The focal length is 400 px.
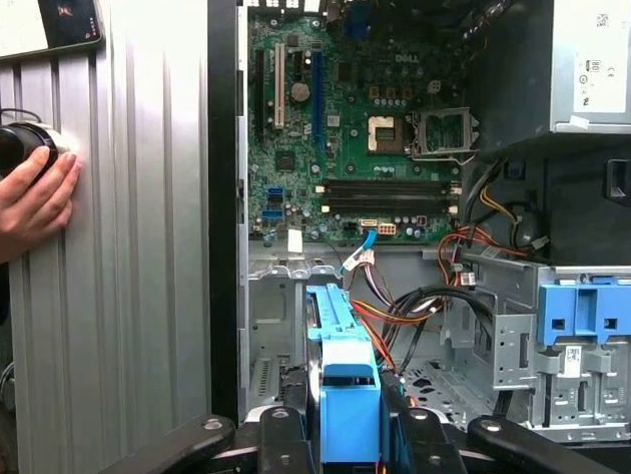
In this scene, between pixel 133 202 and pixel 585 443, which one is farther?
pixel 133 202

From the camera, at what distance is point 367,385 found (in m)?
0.14

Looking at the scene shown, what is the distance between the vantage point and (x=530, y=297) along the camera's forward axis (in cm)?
31.8

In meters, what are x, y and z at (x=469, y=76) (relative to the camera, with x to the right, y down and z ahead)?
(0.171, -0.178, 0.440)

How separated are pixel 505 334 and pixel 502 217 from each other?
196 mm

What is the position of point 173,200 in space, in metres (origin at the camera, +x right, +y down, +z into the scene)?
(-0.159, -0.040, 0.444)

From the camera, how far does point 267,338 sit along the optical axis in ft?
1.49

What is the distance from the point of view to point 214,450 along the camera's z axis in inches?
3.85

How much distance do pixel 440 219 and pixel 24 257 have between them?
46.8 centimetres

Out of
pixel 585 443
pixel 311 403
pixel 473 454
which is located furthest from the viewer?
pixel 585 443

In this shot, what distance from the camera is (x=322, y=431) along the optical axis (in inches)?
5.29

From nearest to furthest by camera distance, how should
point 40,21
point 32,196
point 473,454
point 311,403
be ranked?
point 473,454 < point 311,403 < point 32,196 < point 40,21

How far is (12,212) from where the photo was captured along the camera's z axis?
1.265 ft

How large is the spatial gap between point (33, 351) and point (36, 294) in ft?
0.21

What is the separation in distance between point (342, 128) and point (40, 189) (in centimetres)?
31.8

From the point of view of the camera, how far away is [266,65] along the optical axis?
0.42 m

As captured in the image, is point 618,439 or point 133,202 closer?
point 618,439

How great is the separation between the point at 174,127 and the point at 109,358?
27.2cm

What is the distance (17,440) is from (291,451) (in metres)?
0.53

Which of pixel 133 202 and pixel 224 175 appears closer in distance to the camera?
pixel 224 175

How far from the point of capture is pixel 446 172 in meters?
0.45

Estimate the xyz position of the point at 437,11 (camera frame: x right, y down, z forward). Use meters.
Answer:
(0.112, -0.207, 0.364)

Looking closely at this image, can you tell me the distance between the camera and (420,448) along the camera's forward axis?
9.3 centimetres
